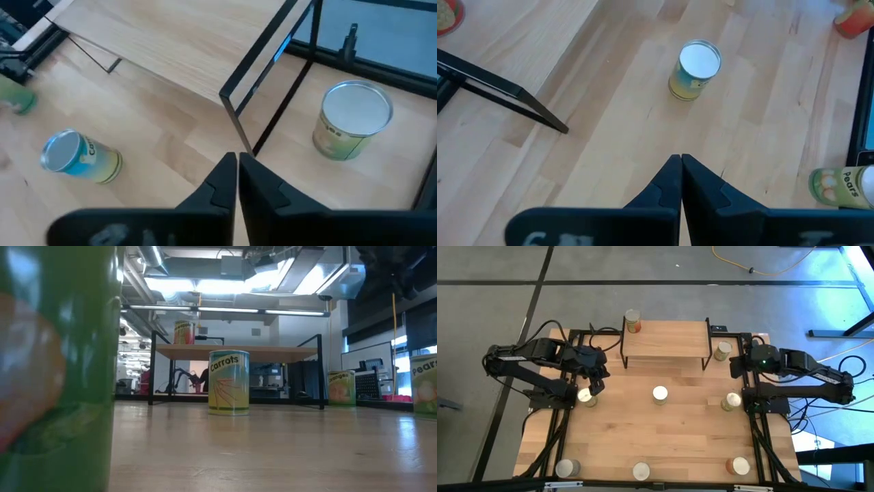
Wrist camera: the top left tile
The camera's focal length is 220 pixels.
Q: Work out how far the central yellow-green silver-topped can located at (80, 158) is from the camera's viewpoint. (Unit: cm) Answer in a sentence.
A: The central yellow-green silver-topped can located at (80, 158) is at a depth of 32.4 cm.
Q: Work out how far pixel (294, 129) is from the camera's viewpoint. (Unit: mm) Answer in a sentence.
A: From where the picture was taken, pixel (294, 129) is about 346 mm away.
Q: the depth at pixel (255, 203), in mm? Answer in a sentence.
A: From the viewpoint of this photo, pixel (255, 203) is 73 mm away.
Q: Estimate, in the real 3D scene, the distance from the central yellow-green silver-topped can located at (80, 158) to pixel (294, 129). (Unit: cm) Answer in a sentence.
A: Between the central yellow-green silver-topped can located at (80, 158) and pixel (294, 129), the distance is 32.6 cm.
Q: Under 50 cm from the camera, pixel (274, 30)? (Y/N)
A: Y.
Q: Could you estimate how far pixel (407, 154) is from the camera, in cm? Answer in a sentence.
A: In camera coordinates, pixel (407, 154) has a depth of 29.1 cm.
